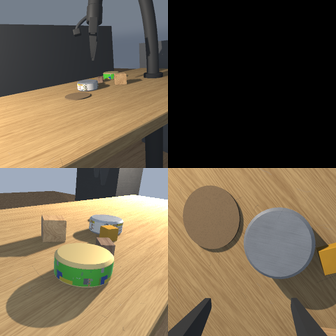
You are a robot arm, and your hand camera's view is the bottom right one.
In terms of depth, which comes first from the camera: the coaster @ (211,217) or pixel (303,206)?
pixel (303,206)
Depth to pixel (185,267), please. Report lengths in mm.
about 270 mm
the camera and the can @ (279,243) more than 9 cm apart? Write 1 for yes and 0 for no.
1
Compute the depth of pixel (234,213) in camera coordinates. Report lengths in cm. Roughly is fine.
about 23 cm
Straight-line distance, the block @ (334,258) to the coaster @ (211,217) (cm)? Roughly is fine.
about 17 cm
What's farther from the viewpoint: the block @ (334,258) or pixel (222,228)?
pixel (222,228)
